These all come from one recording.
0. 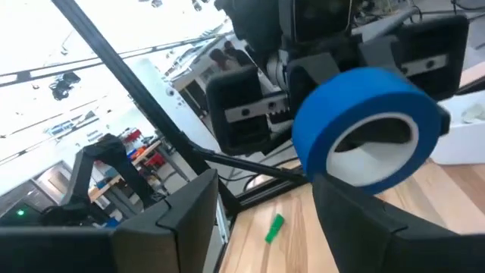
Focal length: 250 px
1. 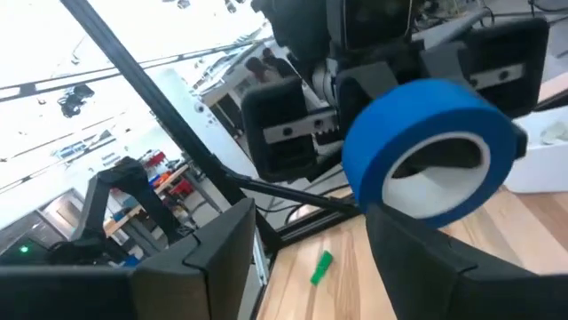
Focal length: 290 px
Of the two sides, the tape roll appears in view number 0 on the right.
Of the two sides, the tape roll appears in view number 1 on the right.
